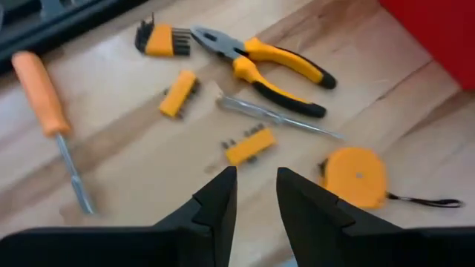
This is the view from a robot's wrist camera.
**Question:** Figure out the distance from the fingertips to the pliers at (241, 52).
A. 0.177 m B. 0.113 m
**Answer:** A.

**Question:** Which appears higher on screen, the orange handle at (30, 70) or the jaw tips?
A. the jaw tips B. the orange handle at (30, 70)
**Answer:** B.

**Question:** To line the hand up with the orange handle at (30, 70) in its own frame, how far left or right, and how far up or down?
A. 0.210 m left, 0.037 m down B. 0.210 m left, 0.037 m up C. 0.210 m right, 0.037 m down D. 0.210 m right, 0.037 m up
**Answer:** B.

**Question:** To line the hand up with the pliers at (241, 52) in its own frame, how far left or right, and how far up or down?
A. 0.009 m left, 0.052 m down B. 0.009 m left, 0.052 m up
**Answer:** B.

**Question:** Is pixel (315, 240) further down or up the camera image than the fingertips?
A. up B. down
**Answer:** B.

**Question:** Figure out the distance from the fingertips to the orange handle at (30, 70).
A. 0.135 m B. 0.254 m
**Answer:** B.

